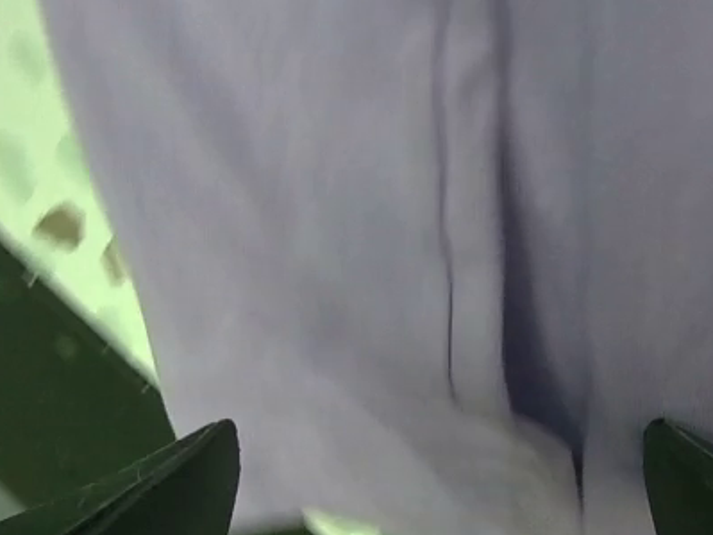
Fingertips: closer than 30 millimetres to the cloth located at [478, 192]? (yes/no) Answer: No
